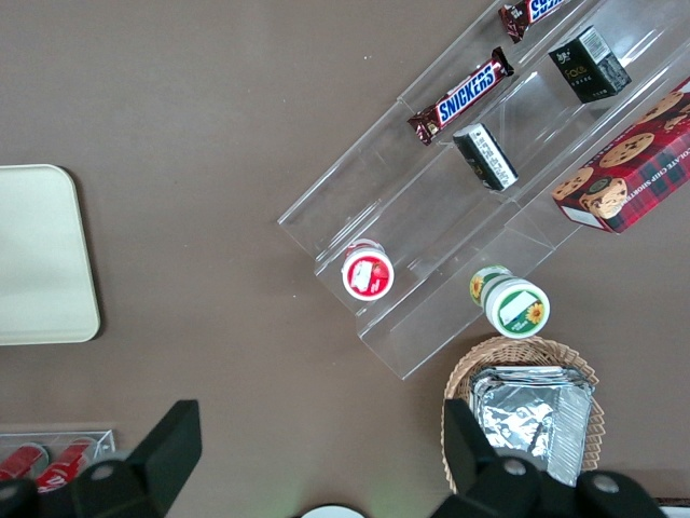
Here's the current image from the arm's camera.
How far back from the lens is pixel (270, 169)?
58.1cm
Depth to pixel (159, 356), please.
64.4cm
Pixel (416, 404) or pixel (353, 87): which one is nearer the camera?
pixel (353, 87)
